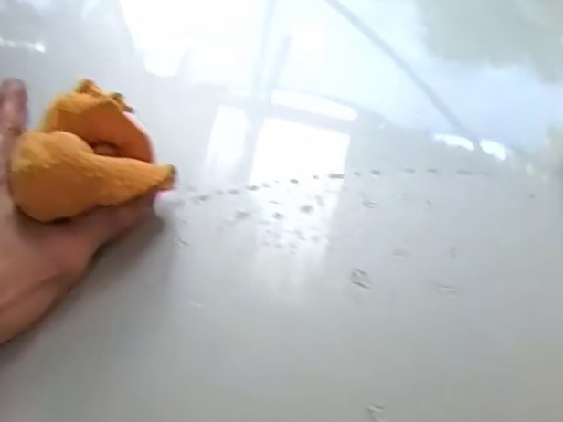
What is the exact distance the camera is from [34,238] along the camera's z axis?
33.4 centimetres

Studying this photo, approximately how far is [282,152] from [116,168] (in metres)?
1.264

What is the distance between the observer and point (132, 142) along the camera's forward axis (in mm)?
370

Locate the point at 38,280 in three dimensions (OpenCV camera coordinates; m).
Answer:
(-0.113, 0.032, 0.329)

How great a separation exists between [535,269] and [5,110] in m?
0.298

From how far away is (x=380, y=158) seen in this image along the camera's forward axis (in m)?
1.614

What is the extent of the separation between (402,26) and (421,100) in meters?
0.810

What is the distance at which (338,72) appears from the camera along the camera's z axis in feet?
5.442

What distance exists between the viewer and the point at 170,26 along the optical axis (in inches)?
73.65

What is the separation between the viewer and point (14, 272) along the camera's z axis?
32.2 cm

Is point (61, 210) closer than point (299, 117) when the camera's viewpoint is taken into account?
Yes

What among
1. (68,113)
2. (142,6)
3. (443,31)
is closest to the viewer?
(68,113)

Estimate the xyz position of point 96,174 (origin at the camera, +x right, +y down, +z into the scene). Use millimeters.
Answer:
(-86, -17, 330)

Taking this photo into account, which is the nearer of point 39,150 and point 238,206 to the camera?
point 39,150

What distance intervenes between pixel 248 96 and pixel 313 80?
15.7 centimetres

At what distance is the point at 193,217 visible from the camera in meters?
0.373

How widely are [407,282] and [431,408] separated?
0.215 ft

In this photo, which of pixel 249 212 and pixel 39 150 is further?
pixel 249 212

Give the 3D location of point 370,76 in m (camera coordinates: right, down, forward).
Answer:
(0.205, -0.310, 1.652)

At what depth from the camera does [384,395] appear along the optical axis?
329 millimetres

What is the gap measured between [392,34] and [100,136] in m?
2.014

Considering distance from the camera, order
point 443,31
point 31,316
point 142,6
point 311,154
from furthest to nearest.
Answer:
point 443,31
point 142,6
point 311,154
point 31,316

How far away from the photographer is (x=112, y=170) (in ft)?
1.095
